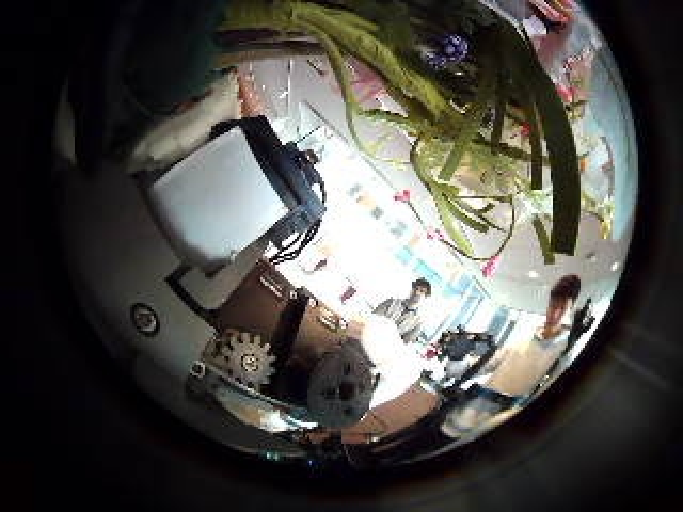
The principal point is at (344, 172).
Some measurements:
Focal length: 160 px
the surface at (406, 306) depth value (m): 1.165
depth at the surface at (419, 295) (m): 1.167
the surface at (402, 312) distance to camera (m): 1.120
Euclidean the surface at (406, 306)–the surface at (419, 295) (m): 0.158
